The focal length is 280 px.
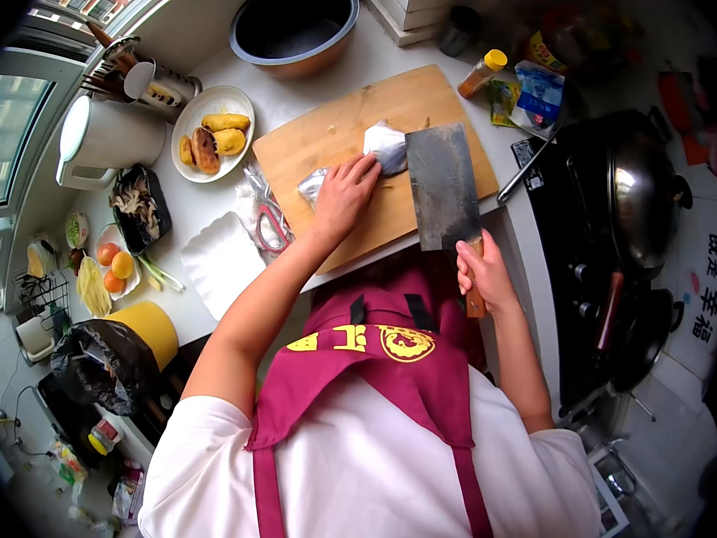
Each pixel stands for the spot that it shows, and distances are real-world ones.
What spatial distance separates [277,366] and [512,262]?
54.3 cm

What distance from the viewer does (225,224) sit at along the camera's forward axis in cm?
48.4

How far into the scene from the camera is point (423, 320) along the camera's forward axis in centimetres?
41.2

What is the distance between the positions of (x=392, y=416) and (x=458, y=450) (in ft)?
0.240

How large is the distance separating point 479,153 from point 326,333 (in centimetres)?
41.4

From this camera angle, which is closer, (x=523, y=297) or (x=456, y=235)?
(x=456, y=235)

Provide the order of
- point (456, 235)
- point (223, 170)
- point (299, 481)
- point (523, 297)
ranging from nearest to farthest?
point (299, 481)
point (456, 235)
point (223, 170)
point (523, 297)

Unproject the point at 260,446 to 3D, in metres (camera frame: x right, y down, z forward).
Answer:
(-0.079, 0.140, 0.175)

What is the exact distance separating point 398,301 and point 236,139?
1.371 ft

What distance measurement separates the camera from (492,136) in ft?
1.496

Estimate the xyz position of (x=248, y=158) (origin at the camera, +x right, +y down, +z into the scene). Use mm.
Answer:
(-211, -209, 466)

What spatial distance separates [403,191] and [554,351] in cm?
55.8

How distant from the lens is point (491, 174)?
1.505 ft

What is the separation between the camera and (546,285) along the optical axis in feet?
1.699

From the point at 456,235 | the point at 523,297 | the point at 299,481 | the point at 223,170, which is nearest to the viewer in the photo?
the point at 299,481

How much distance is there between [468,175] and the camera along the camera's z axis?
36.5 cm

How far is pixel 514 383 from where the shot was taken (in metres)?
0.339

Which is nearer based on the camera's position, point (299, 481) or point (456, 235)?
point (299, 481)

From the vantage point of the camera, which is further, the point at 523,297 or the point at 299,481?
the point at 523,297

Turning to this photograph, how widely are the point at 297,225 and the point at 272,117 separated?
0.228m

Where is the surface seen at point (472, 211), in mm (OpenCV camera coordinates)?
(168, -85, 376)

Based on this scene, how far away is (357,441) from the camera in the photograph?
7.87 inches

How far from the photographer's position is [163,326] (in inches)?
19.59
